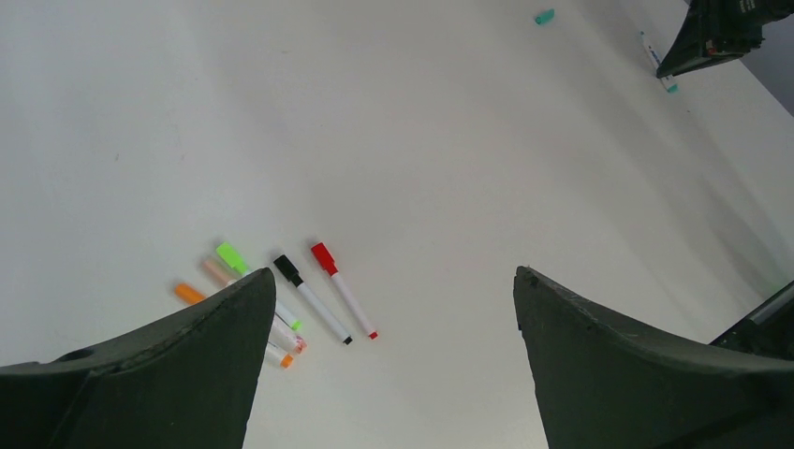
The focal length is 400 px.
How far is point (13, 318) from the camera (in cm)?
33.2
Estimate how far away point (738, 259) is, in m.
0.485
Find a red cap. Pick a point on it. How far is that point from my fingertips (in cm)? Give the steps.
Where the fingertips would meet: pixel (394, 274), depth: about 14.9 cm
Red cap: pixel (321, 253), depth: about 38.9 cm
Forward = object depth - fingertip depth = 38.9 - 14.9 = 24.0 cm
Right of the fingertips: about -7.3 cm
Down from the fingertips: about 0.8 cm
Total distance = sqrt(forward^2 + right^2 + down^2) = sqrt(24.0^2 + (-7.3)^2 + 0.8^2) = 25.1 cm
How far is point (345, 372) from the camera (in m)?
0.362
